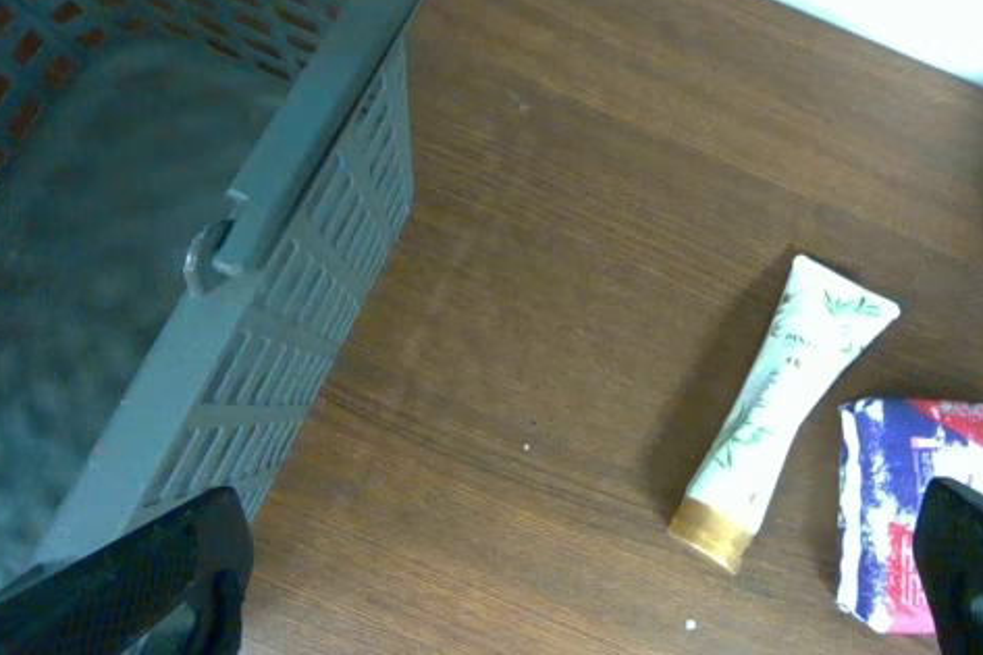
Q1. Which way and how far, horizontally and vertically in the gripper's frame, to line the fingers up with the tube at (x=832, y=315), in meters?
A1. Right by 0.164 m; down by 0.147 m.

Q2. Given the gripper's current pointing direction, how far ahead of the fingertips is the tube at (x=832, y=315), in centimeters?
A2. 32.9 cm.

